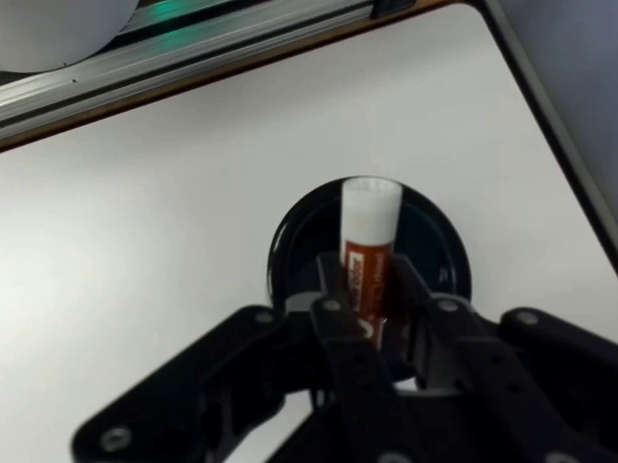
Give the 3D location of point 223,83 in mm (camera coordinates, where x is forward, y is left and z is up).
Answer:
(342, 63, 108)

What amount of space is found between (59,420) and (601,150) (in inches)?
49.81

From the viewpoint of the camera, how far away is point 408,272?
0.504ft

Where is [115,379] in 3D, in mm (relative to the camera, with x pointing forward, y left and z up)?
(294, 124, -95)

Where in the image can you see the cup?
[278, 258]

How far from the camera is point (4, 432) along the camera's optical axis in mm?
279

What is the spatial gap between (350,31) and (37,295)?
0.967 feet

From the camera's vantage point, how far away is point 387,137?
35.3 centimetres

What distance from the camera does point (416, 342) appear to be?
0.14 m

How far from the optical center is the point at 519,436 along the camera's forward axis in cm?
7.7

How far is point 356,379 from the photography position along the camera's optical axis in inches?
3.61

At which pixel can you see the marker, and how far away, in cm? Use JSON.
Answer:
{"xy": [370, 212], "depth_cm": 14.6}

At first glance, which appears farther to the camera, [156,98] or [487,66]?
[487,66]

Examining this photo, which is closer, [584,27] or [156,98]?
[156,98]

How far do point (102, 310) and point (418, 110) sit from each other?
266mm

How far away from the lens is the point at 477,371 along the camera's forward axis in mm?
96

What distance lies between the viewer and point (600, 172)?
1.20 meters

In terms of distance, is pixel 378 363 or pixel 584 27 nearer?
pixel 378 363

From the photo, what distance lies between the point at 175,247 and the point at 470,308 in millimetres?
228
